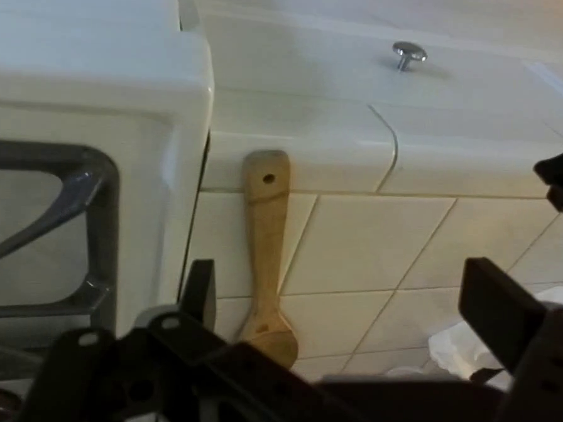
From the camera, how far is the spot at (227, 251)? Maybe 326 mm.
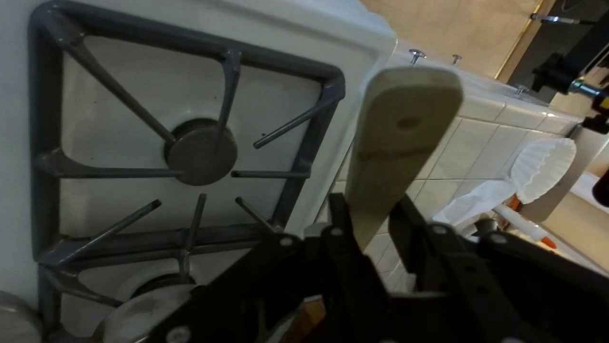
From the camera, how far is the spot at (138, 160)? Maybe 320 mm.
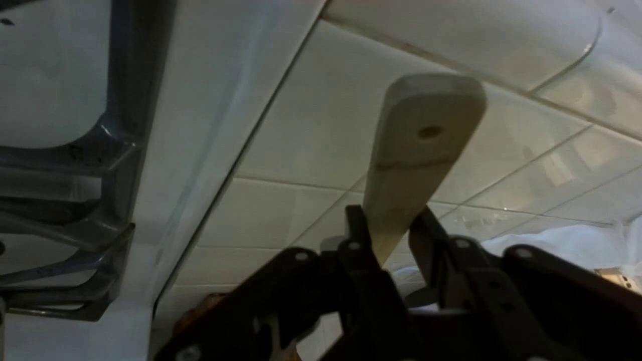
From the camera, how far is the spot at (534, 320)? Maybe 84 mm.
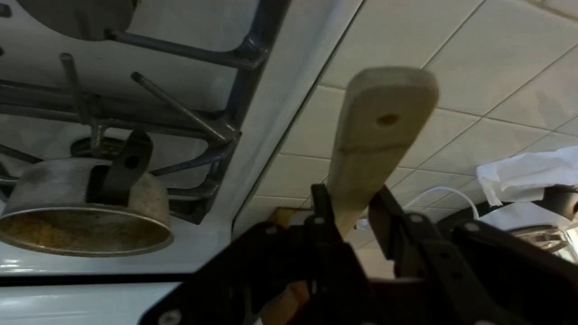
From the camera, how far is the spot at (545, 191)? Maybe 506 mm.
